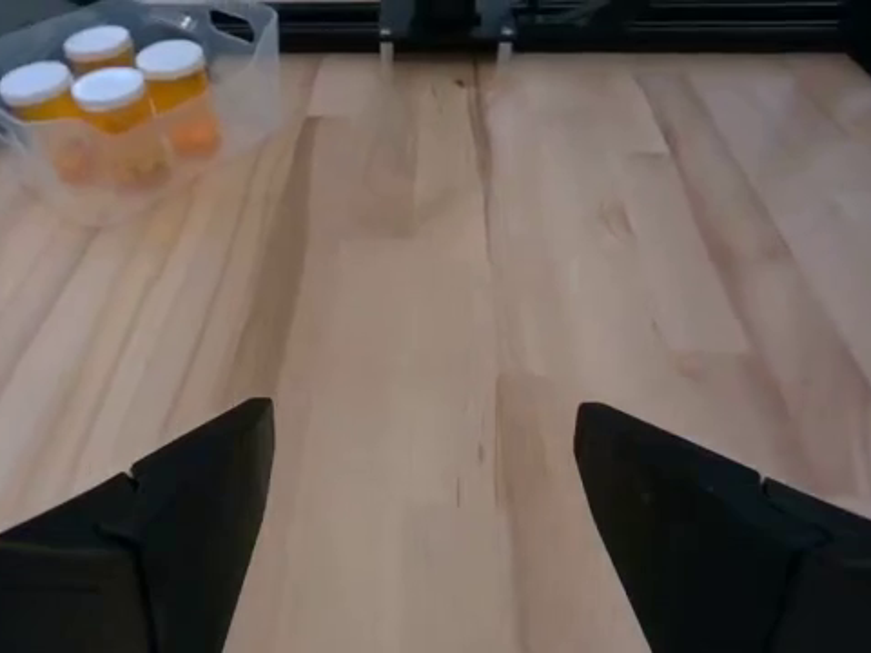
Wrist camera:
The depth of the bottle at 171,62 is 40 cm.
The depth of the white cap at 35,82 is 38 cm.
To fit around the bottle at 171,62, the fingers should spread 4 cm.
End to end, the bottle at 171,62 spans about 8 cm.
